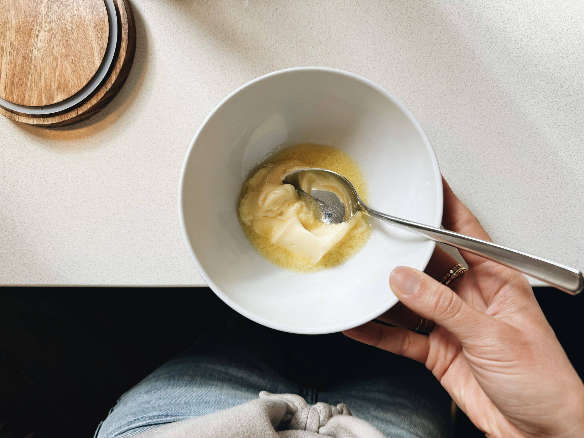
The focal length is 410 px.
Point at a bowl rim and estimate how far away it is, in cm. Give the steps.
Location: (218, 288)
Opposite edges: (243, 314), (376, 85)
Size in pixels = √((376 - 243)² + (314 - 85)²) = 265 px
Real size ≈ 13.7 cm
Depth = focal length · real size / size in pixels = 410 · 13.7 / 265 = 21.2 cm
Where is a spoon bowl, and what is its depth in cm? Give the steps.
Location: (327, 193)
Opposite edges: (292, 171), (361, 211)
Size in pixels = √((361 - 292)² + (211 - 171)²) = 80 px
Real size ≈ 5.3 cm
Depth = focal length · real size / size in pixels = 410 · 5.3 / 80 = 27.2 cm
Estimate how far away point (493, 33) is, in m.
0.264
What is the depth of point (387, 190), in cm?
25.3
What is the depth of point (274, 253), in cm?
26.8
